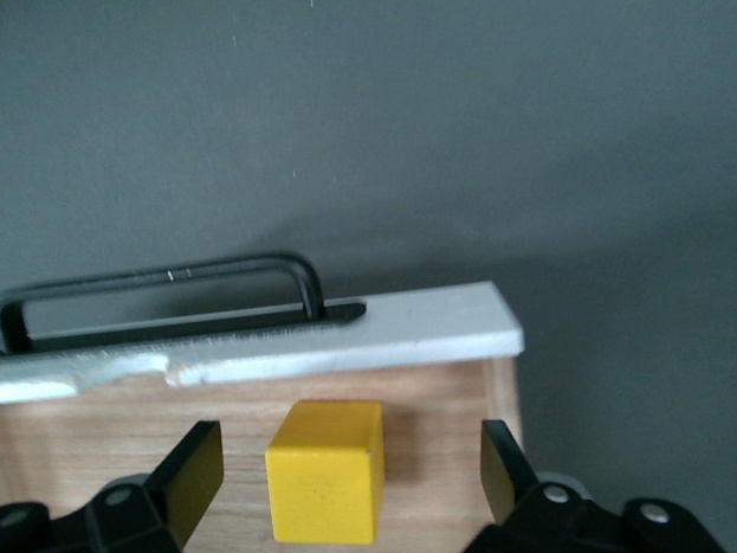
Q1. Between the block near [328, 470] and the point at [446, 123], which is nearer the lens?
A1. block near [328, 470]

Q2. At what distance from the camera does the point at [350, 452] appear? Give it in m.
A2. 0.199

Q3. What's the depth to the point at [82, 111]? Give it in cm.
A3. 33.3

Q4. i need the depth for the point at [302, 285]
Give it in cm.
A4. 20.7

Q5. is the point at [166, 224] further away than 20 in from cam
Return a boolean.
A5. False

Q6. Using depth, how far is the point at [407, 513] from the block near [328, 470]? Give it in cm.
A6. 9.1

